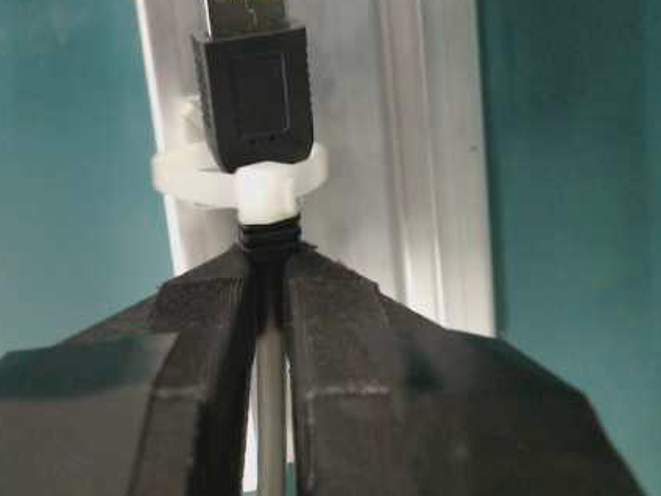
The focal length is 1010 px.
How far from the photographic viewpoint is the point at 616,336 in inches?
9.05

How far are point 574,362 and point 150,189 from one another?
10.2cm

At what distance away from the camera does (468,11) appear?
184 millimetres

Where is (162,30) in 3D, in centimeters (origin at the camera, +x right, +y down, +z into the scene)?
(-3.2, -4.1, 19.0)

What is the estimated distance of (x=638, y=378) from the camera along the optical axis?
23.3cm

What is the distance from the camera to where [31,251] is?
0.205 meters

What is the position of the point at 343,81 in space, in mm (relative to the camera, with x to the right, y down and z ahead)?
(2, -30, 186)

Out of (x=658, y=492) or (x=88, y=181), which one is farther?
(x=658, y=492)

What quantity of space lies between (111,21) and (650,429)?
15.1cm

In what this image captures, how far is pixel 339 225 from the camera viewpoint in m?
0.195

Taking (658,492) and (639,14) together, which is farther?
(658,492)

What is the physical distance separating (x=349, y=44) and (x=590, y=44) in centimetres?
5.9

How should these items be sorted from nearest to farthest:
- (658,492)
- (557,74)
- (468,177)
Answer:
1. (468,177)
2. (557,74)
3. (658,492)

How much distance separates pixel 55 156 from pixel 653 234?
12.9cm

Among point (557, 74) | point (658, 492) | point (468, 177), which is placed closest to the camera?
point (468, 177)

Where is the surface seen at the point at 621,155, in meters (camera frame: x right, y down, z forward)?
(0.062, -0.020, 0.220)

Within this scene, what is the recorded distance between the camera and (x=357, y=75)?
185 millimetres

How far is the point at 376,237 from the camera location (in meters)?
0.196

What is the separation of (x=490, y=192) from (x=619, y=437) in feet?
0.220

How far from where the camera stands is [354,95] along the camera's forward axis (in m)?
0.186

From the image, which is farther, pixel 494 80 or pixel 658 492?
pixel 658 492

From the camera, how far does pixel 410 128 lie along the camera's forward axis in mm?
189
